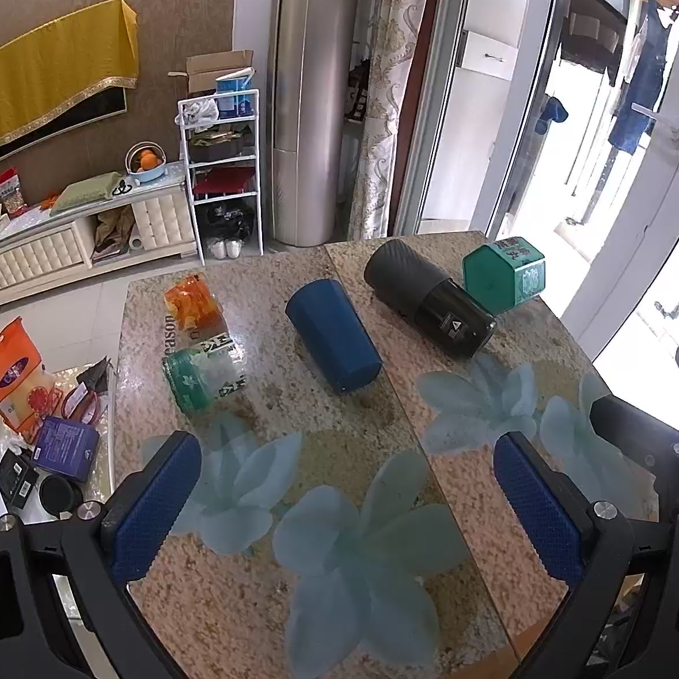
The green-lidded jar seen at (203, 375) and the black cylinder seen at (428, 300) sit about 26.5 centimetres from each other.
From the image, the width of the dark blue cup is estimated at 6.6 centimetres.
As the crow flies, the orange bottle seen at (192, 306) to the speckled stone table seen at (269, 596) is 32.1 centimetres.
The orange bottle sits 38.5 centimetres from the camera.
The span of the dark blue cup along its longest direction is 12.9 centimetres.
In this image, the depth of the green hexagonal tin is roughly 43.8 centimetres.
